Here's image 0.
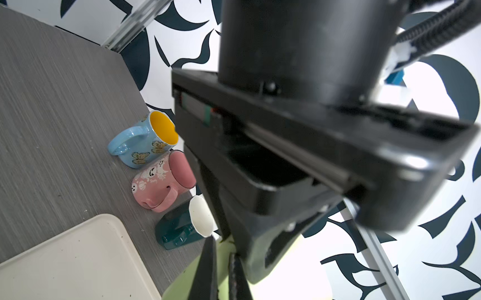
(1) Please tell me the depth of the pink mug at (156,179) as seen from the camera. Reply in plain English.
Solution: Estimated at 37.0 cm.
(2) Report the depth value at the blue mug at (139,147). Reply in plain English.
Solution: The blue mug at (139,147) sits about 38.5 cm away.
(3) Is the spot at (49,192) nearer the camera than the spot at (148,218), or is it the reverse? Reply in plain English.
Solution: Looks like the spot at (49,192).
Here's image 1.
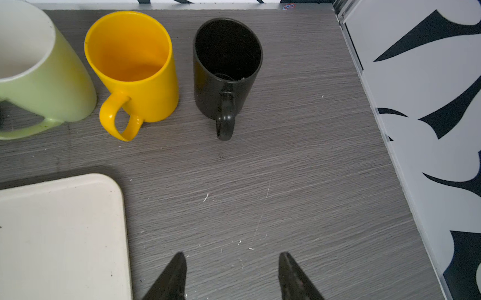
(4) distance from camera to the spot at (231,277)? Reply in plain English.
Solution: It's 24.0 cm away.
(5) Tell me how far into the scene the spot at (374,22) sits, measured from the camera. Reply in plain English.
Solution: Somewhere near 40.8 cm.
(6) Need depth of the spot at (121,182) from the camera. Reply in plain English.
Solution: The spot at (121,182) sits about 24.0 cm away.
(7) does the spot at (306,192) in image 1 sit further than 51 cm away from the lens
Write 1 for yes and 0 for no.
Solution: 0
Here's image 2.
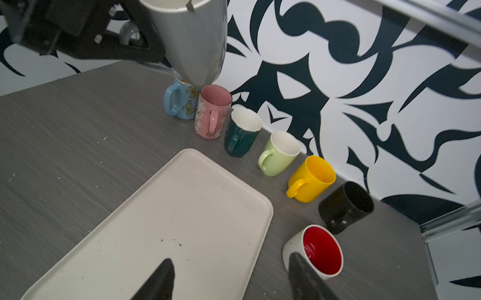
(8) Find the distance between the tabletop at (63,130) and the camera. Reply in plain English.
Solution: Approximately 41.6 cm.
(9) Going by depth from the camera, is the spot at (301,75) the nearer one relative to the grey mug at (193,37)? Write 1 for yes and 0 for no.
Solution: 0
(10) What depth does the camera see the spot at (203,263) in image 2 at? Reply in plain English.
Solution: I'd say 33.8 cm.
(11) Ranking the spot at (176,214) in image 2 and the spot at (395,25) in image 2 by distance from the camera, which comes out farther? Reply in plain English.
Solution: The spot at (395,25) in image 2, I'd say.
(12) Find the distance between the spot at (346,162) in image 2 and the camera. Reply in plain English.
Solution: I'd estimate 64.7 cm.
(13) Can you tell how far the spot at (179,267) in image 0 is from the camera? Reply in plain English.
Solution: 42.1 cm from the camera.
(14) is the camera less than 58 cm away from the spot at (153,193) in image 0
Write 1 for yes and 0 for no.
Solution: 1
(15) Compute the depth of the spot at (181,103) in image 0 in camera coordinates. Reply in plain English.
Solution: 8.5 cm.
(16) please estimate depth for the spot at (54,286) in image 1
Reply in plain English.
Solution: I'd estimate 19.6 cm.
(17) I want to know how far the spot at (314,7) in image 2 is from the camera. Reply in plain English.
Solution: Roughly 48.6 cm from the viewpoint.
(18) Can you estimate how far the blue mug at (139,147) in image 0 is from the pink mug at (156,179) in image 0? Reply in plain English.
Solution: Straight line: 7.6 cm.
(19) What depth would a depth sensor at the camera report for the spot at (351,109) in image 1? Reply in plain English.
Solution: 35.7 cm from the camera.
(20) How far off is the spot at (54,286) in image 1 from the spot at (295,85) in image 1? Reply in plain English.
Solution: 42.2 cm
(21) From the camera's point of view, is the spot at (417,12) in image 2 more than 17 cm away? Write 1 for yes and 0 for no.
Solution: 1
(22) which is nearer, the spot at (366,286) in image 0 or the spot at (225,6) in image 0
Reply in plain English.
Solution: The spot at (225,6) in image 0 is in front.
